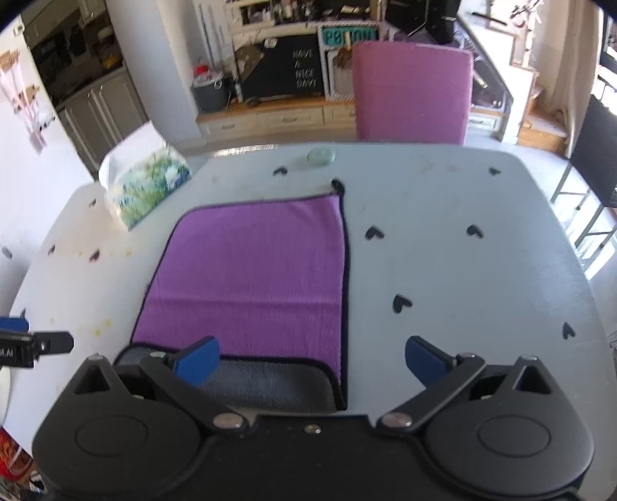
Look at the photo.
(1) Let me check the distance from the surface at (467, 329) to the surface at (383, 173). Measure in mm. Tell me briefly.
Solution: Estimated: 300 millimetres.
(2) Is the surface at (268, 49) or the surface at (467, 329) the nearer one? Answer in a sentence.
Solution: The surface at (467, 329) sits closer.
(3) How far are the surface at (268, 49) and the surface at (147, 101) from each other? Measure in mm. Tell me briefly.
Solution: 1029 millimetres or so.
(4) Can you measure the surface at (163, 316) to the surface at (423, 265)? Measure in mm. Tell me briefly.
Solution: Around 353 millimetres, point to point.
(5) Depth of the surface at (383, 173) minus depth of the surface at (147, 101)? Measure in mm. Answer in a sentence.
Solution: That's about -1213 millimetres.
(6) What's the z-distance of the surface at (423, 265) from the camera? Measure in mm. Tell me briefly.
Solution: Close to 357 millimetres.
